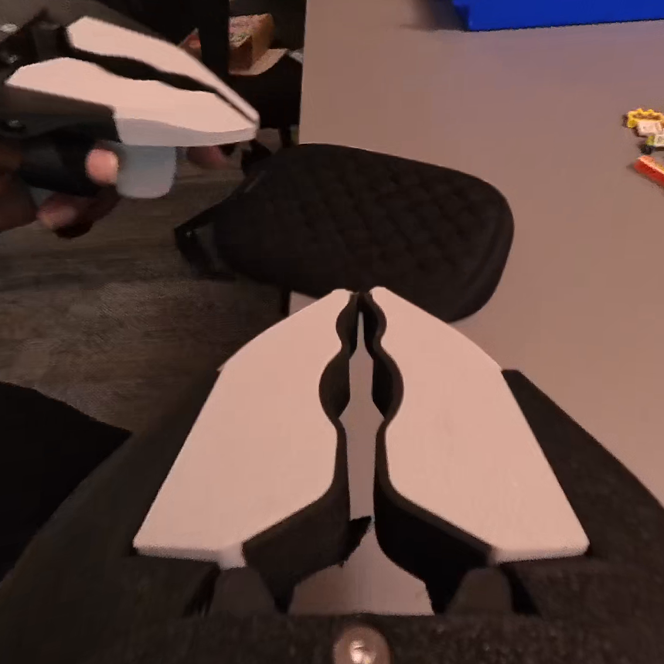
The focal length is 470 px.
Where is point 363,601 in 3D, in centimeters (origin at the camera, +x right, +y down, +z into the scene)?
(1.3, 10.4, 18.2)

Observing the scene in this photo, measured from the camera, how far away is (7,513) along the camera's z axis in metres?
0.322

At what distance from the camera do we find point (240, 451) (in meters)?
0.079

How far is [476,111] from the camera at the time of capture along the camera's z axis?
38.5 centimetres

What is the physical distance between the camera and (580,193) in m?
0.313

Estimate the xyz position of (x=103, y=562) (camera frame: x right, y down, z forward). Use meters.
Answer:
(-0.030, 0.030, 0.065)

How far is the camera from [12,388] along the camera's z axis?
39.8 cm

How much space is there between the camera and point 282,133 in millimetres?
1141

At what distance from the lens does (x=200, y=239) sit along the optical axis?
54.99 inches

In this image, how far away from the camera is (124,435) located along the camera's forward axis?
43.6 cm

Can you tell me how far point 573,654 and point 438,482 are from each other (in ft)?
0.090

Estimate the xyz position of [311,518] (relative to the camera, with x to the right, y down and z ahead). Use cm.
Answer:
(-0.3, 2.7, 6.9)

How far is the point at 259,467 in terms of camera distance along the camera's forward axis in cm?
7.6
